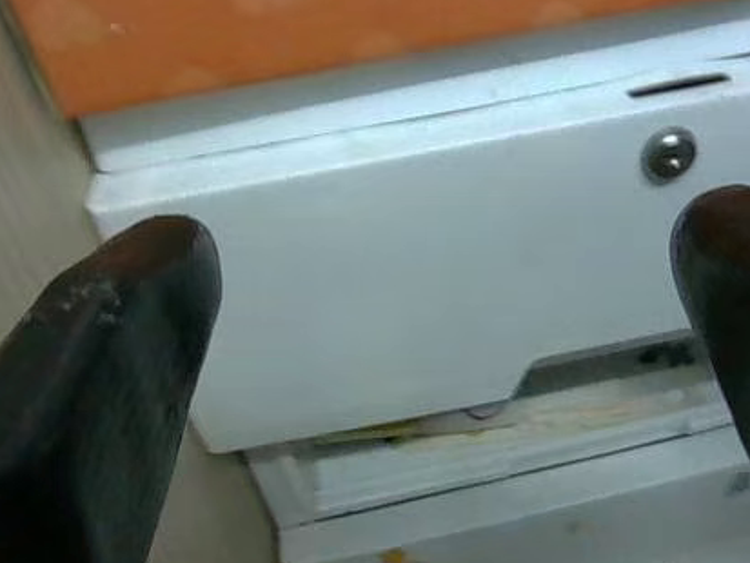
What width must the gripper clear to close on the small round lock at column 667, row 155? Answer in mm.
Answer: 20mm.
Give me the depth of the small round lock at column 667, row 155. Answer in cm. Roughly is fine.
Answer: 26cm.
